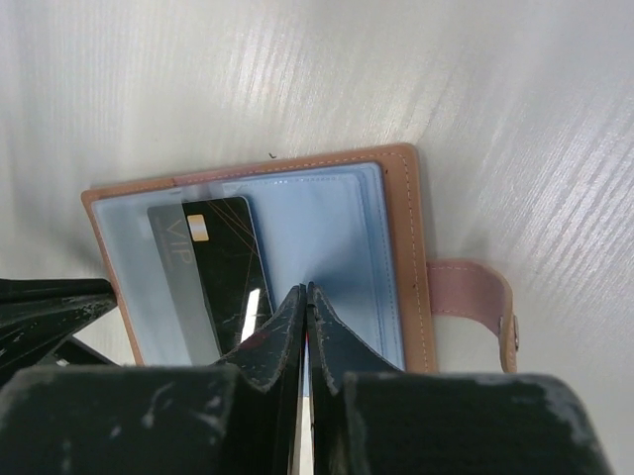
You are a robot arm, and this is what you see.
Q1. Say the depth of point column 540, row 16.
A1. ~10.4 centimeters

Q2. Say the depth of point column 589, row 329.
A2. ~12.3 centimeters

Q3. Say the depth of point column 271, row 273.
A3. ~15.6 centimeters

Q4. Say the depth of point column 608, row 248.
A4. ~11.4 centimeters

Q5. Say the depth of point column 362, row 284.
A5. ~14.3 centimeters

Q6. Say the depth of point column 592, row 236.
A6. ~11.5 centimeters

Q7. Give me the range from the camera to point column 256, row 230.
A7. ~15.2 centimeters

Q8. dist point column 589, row 329 to point column 592, row 236?
A8. ~3.1 centimeters

